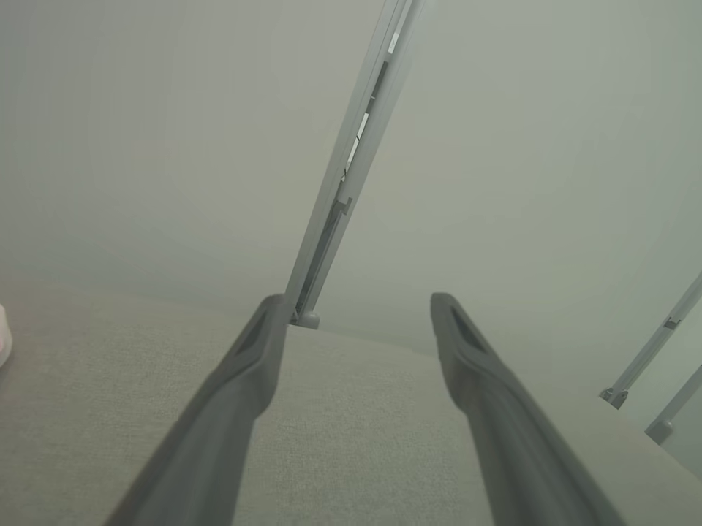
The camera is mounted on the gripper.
* **sensor-to-spot at (104, 48) distance:** 19.9 inches.
* **dist the spot at (695, 31) to the spot at (352, 178):** 29.8 inches.
* **the spot at (695, 31) depth from viewpoint:** 25.9 inches.
